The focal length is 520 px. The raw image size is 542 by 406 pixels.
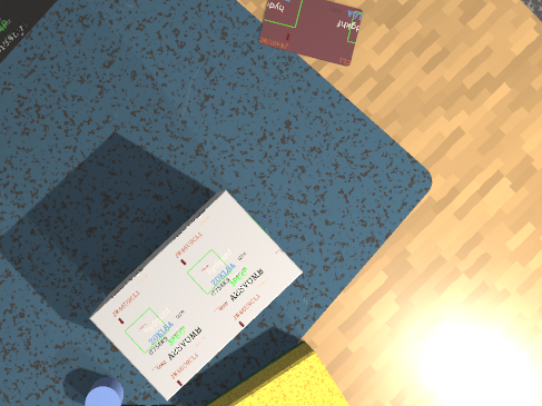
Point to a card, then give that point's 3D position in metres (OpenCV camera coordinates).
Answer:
(311, 27), at (0.034, -0.160, 0.479)

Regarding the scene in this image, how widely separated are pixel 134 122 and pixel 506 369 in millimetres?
406

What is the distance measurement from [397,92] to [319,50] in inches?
3.20

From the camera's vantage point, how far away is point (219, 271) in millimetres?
364

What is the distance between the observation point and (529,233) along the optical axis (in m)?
0.51

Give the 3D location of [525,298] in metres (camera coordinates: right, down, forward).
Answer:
(0.228, 0.087, 0.512)

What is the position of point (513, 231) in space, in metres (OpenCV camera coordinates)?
(0.218, 0.026, 0.511)

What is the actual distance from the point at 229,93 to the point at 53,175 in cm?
17.4

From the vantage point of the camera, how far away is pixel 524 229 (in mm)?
513

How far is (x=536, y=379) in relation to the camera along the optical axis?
0.51 m

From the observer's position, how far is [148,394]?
1.484ft

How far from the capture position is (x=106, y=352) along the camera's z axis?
1.463ft

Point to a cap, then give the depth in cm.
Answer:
(104, 398), 42.2 cm

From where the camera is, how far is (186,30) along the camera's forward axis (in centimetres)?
46.0

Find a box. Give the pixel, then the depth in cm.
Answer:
(195, 294), 36.1 cm

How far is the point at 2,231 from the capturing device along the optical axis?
0.43 meters
